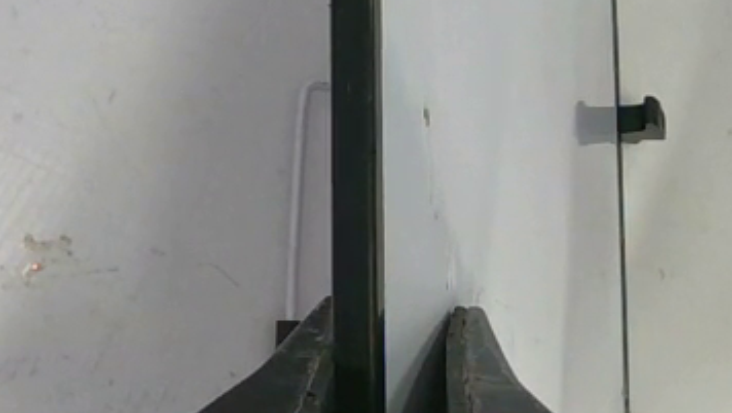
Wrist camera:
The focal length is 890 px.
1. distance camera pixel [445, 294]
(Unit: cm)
I'd say 14 centimeters.
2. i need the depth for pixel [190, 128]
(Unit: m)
Approximately 0.34 meters.
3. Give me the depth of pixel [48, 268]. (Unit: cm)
Estimated at 32 centimeters.
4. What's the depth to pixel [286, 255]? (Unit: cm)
35 centimeters from the camera.
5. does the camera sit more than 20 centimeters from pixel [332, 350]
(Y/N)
N
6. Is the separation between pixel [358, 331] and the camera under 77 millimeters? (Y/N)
N
